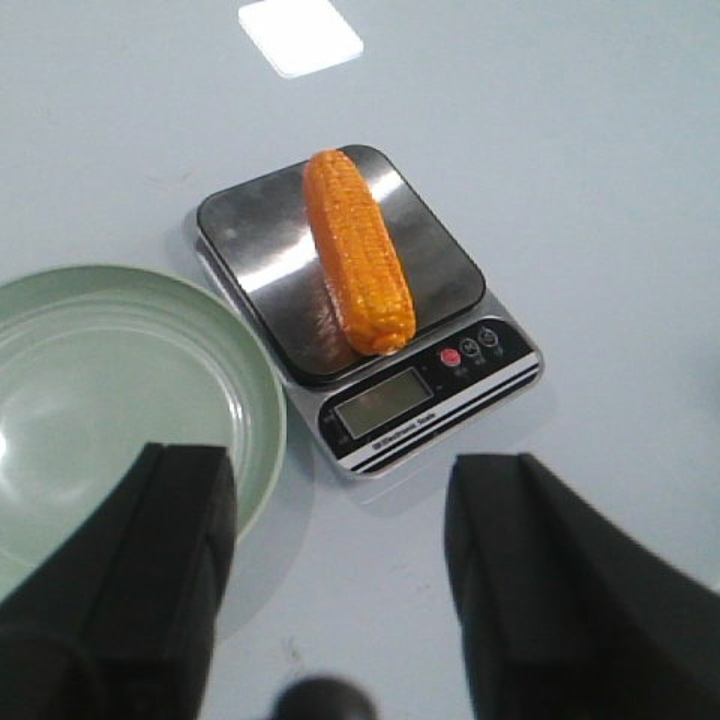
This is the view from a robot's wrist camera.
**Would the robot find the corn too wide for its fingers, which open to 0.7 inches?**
yes

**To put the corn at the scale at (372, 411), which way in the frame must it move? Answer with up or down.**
down

